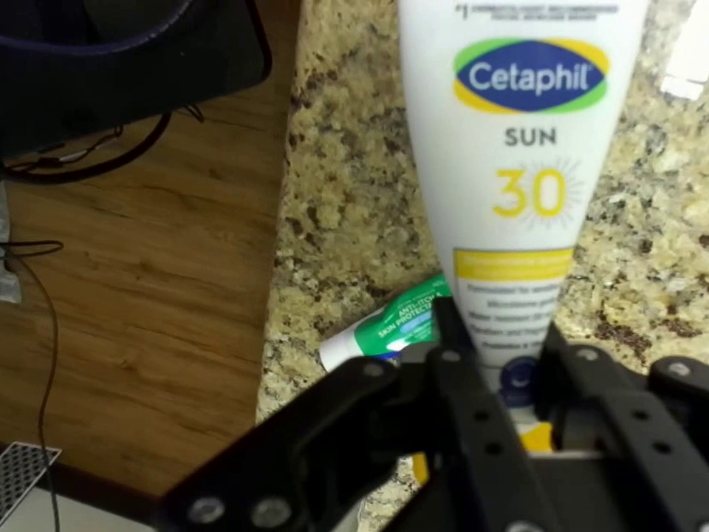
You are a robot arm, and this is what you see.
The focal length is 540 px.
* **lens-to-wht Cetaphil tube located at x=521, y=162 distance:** 12.7 centimetres
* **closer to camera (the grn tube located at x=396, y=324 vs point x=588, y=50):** Point x=588, y=50
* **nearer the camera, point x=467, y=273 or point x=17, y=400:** Point x=467, y=273
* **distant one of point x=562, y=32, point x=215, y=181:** Point x=215, y=181
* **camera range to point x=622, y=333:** 26.7 centimetres
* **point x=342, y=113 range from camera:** 25.9 centimetres
